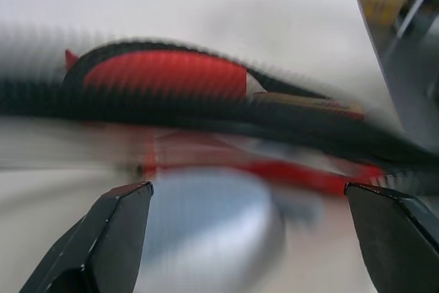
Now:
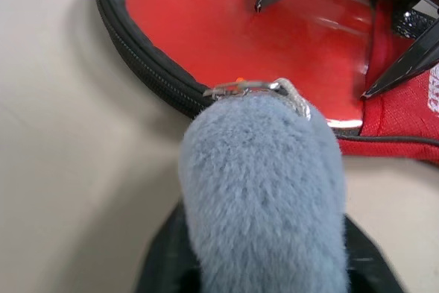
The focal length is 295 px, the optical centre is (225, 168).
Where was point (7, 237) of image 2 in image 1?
out of view
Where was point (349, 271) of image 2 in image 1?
on the gripper
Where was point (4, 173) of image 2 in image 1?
out of view
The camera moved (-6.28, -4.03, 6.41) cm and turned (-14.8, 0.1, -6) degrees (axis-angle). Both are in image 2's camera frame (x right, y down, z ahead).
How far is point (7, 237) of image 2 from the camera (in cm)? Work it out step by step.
In image 1: out of view, so can't triangulate
Depth ≈ 9.5 cm
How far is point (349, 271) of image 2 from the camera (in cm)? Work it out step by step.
In image 1: it moves with the camera, so can't triangulate
Depth ≈ 6.2 cm
